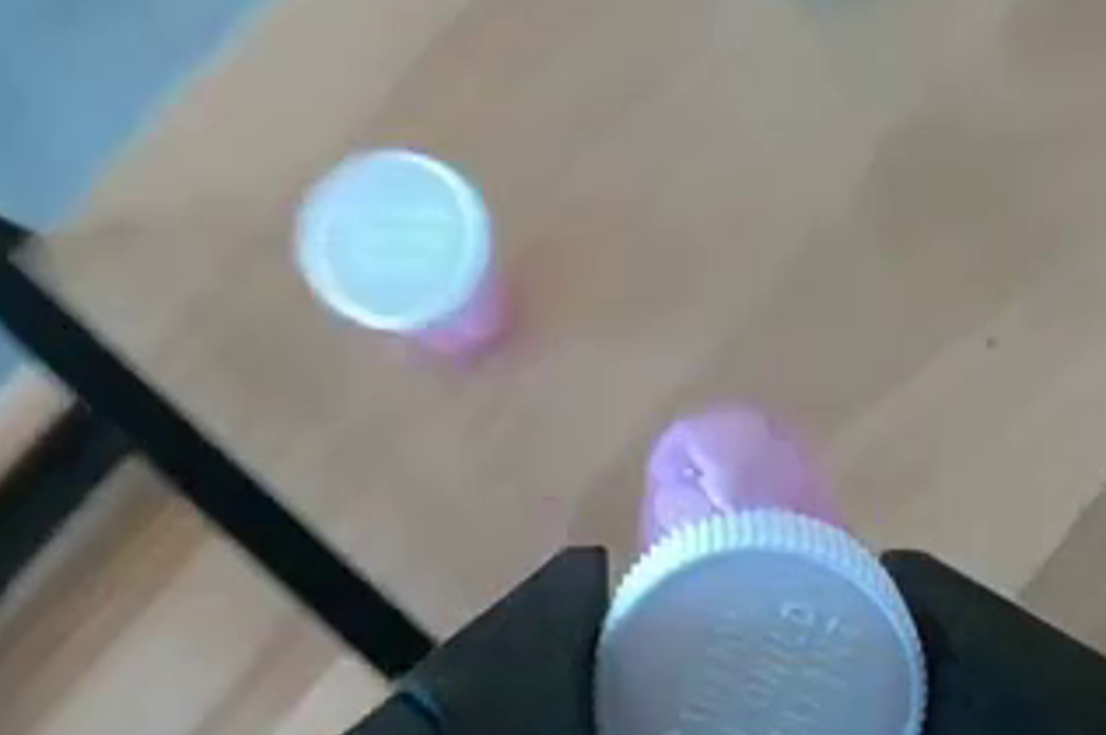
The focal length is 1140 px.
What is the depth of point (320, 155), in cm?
23.0
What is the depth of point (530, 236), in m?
0.23
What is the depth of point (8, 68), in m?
1.24
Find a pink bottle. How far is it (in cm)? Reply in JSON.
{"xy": [397, 243], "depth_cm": 16.7}
